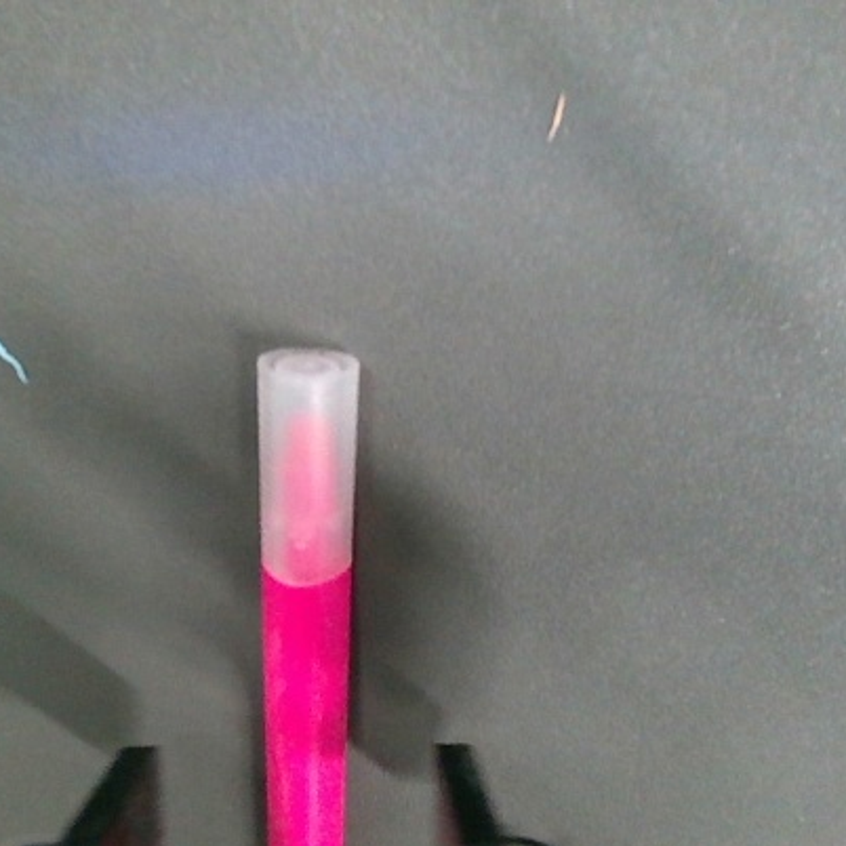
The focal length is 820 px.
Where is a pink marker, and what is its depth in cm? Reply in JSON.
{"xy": [308, 674], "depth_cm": 14.6}
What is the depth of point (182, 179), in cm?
12.0
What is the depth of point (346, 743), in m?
0.16
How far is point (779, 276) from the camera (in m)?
0.12
